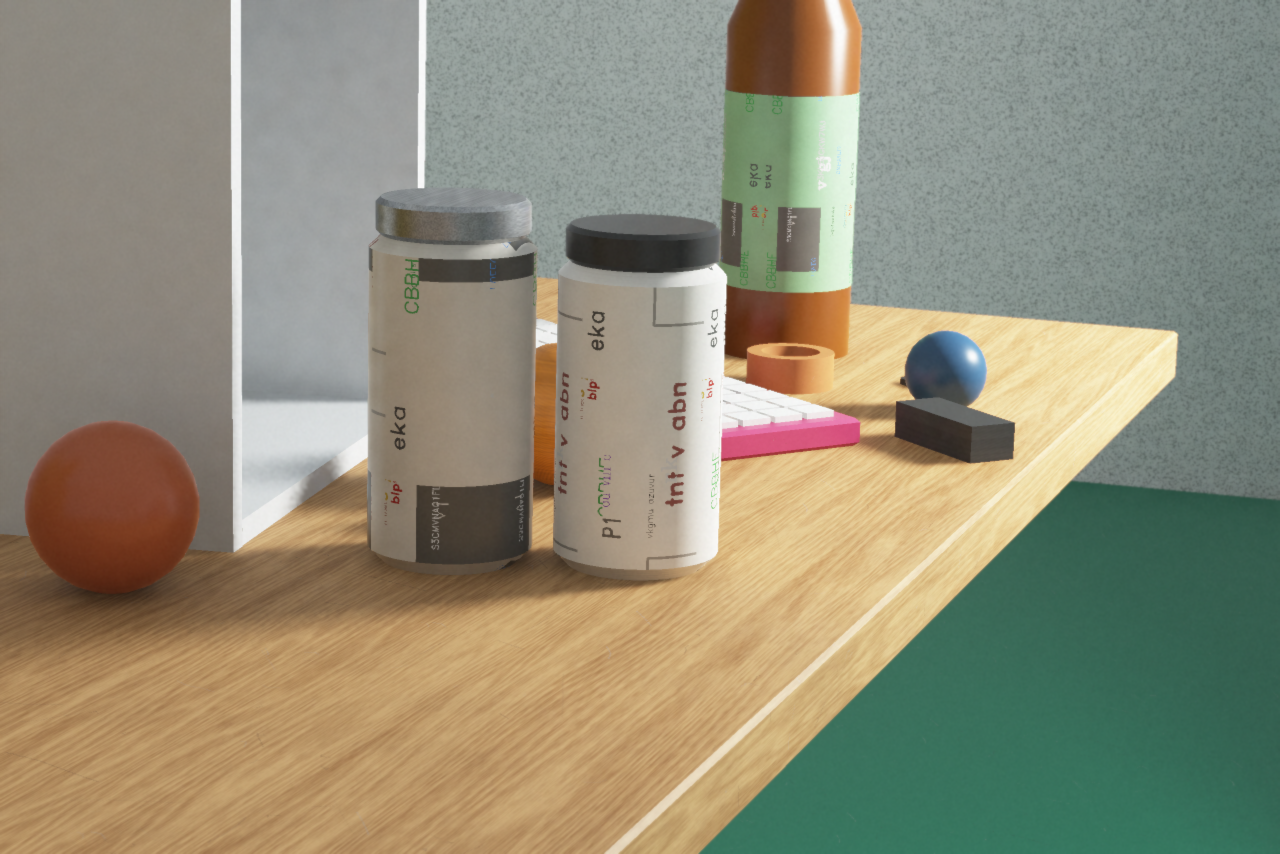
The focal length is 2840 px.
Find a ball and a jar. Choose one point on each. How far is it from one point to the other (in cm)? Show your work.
Ball: pixel (111, 507), depth ≈ 106.5 cm
Jar: pixel (451, 380), depth ≈ 111.7 cm
Gap in the image plane ≈ 13.3 cm
Depth gap = 111.7 - 106.5 = 5.2 cm
Straight-line distance = √(gap in the image plane² + depth gap²) = √(13.3² + 5.2²) = 14.3 cm
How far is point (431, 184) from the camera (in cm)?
478.3
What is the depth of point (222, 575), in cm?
113.1
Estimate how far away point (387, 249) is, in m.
1.119
